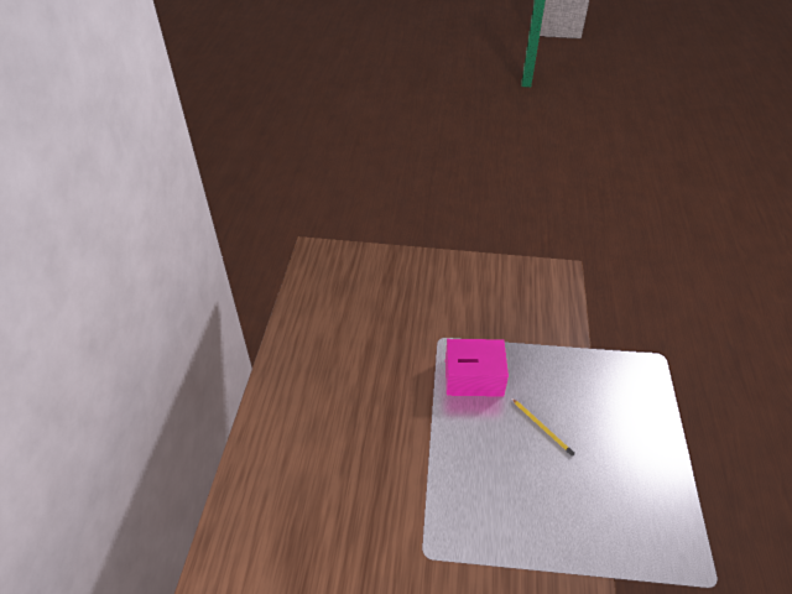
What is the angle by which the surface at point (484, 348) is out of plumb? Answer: 90°.
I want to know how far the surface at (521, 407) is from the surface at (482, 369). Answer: 0.08 meters.
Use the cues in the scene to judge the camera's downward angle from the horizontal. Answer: 47°.
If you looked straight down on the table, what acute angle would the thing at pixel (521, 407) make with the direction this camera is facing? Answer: 39°.
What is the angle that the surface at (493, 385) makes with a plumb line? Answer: 0°.
